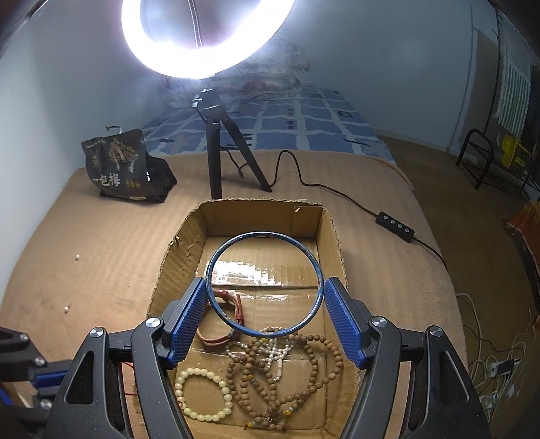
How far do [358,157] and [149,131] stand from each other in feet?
2.63

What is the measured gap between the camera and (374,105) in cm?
124.6

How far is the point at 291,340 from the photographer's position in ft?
0.61

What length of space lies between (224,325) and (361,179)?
365 millimetres

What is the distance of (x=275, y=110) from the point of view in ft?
2.52

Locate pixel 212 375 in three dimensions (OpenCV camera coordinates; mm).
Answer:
(-55, 150, 157)

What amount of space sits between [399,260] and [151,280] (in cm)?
34.8

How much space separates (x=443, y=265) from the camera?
24.4 centimetres

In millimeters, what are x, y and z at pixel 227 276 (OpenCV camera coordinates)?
(-52, 69, 244)

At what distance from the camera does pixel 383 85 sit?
1.11 metres

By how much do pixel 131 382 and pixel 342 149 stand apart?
2.049 ft

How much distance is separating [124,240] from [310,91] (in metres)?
1.24

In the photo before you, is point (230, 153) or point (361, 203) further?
point (230, 153)

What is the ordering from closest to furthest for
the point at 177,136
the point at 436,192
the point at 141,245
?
1. the point at 141,245
2. the point at 177,136
3. the point at 436,192

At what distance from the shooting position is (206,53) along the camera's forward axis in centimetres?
18.7

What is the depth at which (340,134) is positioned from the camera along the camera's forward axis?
23.31 inches

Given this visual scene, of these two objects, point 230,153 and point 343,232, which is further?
point 230,153

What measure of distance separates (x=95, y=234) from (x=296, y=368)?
0.41 m

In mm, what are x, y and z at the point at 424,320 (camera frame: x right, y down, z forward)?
(197, 126, 190)

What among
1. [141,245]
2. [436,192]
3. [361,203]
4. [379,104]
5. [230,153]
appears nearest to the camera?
[141,245]

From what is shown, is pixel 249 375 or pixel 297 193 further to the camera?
pixel 297 193

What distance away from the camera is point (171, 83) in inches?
32.13

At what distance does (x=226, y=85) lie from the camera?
858 millimetres
